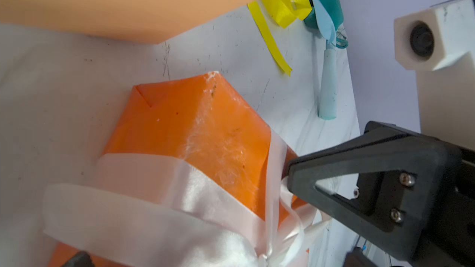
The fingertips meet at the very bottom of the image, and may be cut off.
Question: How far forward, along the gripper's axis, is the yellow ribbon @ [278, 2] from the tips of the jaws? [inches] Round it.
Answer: about 10 inches

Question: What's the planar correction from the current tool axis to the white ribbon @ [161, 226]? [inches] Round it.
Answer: left by 1 inch, then up by 1 inch

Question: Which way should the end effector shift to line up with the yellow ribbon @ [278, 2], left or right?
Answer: right

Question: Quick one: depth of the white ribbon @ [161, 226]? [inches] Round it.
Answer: about 4 inches

